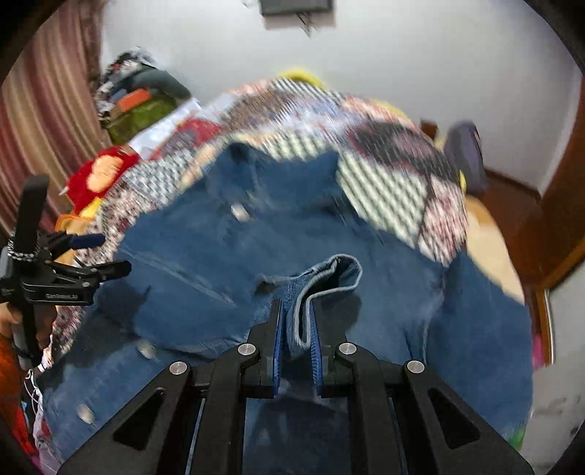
(1) which of pixel <202, 369> and pixel <136, 216> does the camera see from farther away
Solution: Pixel <136, 216>.
(2) Give the 3D distance separating pixel <192, 106> and pixel <145, 122>. Answer in millimetres.
Solution: 725 mm.
(3) Is it pixel <331, 83> or pixel <192, 106> that's closer to the camera?
Solution: Pixel <192, 106>.
(4) Quick one: pixel <145, 122> nearer the lens than pixel <299, 108>? Return a boolean.
Solution: False
(5) camera to pixel <421, 273> distance pls
Answer in millimetres.
Solution: 218 mm.
(6) Measure pixel <136, 216> to pixel <202, 369>, straight line. Answer in millimetres.
Solution: 465 mm.
(7) Estimate the real-world distance between pixel <331, 83> and pixel <421, 273>. Answer in millimetres.
Solution: 1389 mm.
